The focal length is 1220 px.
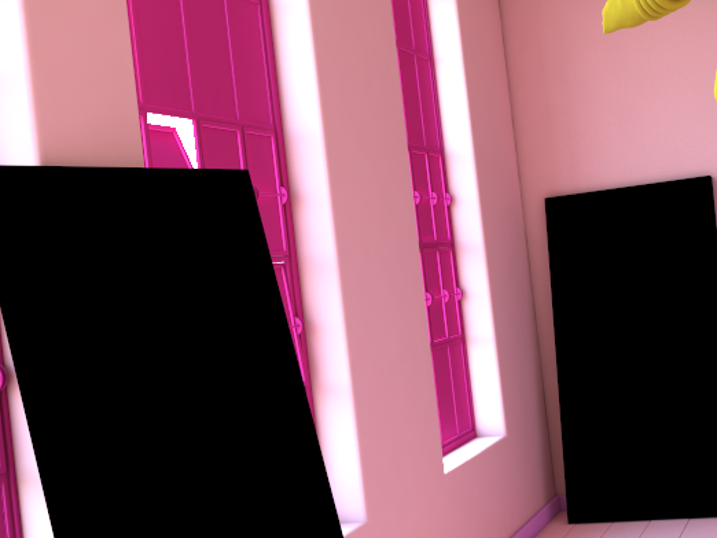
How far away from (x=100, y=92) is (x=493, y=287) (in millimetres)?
4195

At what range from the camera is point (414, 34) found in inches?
292

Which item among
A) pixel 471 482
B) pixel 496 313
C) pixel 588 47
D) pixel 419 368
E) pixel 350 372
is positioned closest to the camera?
pixel 350 372

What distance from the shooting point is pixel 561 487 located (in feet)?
27.9

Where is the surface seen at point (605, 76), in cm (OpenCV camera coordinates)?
(170, -133, 829)

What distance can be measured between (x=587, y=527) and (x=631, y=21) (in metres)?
5.75

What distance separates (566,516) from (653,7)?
6.21m

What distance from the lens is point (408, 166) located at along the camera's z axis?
6421 millimetres

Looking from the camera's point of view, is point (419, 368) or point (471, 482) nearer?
point (419, 368)

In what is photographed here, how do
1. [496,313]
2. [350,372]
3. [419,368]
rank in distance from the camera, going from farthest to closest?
[496,313] → [419,368] → [350,372]

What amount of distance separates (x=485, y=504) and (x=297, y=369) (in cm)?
316

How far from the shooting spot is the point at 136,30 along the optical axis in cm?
449

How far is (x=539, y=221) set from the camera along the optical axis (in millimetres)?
8508

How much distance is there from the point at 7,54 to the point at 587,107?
5453 millimetres

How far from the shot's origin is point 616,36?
325 inches

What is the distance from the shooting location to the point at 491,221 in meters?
7.76

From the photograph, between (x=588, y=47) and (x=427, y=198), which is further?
(x=588, y=47)

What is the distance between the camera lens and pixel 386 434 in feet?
18.8

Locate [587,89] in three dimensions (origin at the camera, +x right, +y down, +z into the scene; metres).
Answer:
(1.59, -1.24, 8.35)

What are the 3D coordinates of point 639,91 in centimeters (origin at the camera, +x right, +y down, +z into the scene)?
(192, -122, 821)

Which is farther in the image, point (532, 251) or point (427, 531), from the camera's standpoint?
point (532, 251)

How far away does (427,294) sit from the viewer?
7069 mm

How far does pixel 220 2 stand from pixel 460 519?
3085mm
